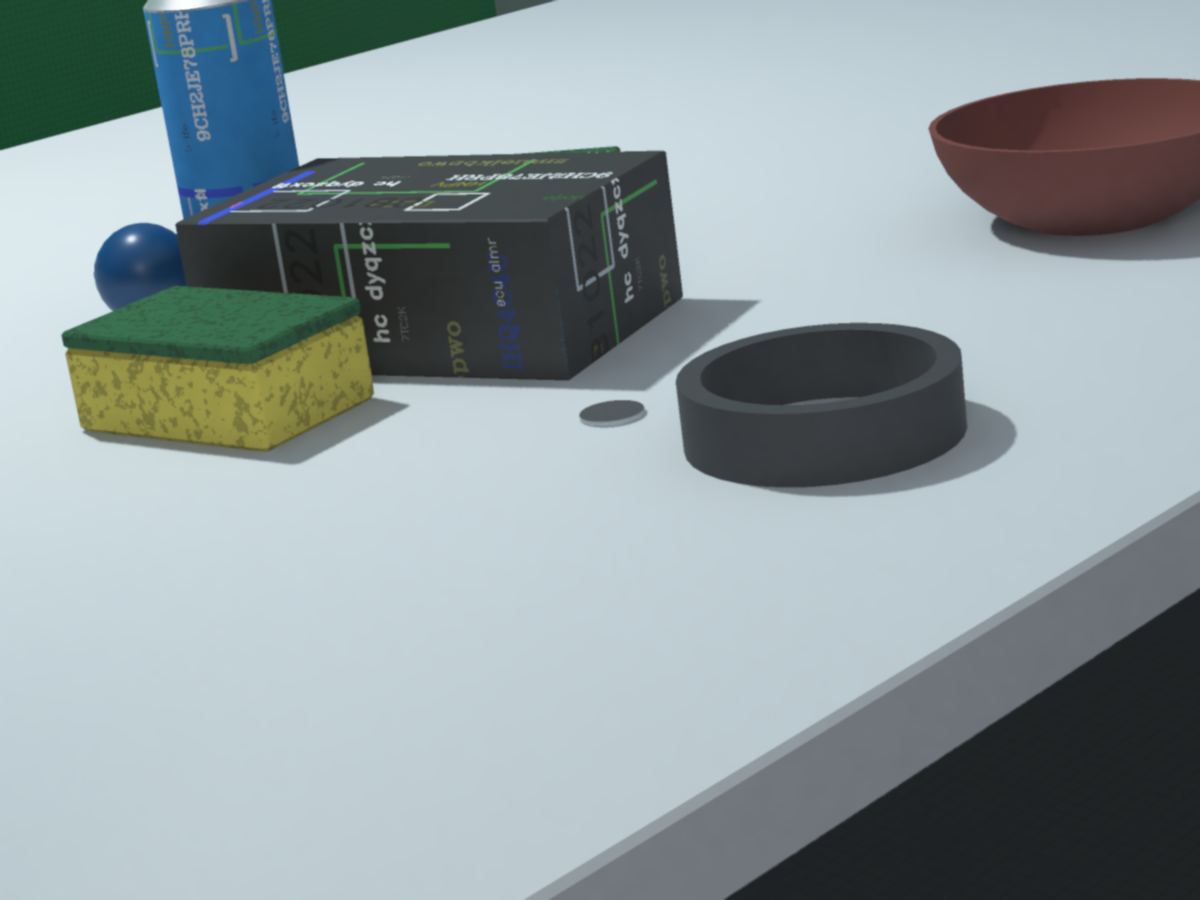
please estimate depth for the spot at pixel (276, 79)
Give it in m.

Approx. 0.982 metres.

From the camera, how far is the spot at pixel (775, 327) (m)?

Approx. 0.876 metres.

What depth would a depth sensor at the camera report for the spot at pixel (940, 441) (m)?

Approx. 0.722 metres.

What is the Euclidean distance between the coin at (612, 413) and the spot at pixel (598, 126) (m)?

Approx. 0.509 metres.

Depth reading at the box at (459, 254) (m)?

Approx. 0.847 metres.

